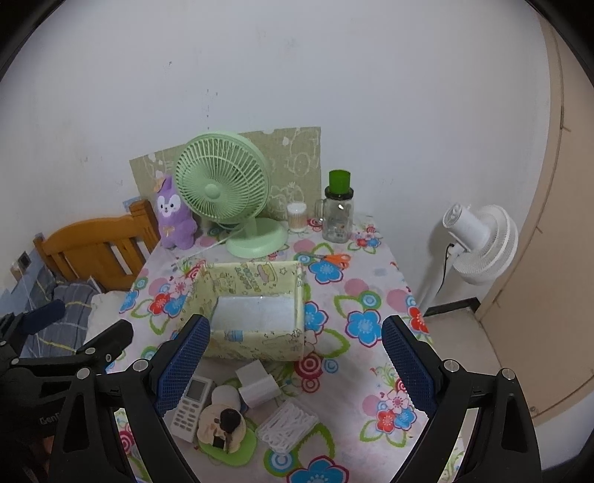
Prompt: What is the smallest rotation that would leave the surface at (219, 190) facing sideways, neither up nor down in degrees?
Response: around 7°

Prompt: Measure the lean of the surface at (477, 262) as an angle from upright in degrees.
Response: around 26°

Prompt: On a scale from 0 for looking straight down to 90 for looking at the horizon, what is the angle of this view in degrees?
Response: around 53°

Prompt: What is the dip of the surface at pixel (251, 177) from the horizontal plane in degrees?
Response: around 88°

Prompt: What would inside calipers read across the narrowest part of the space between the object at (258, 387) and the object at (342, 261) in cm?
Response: around 29.3 centimetres

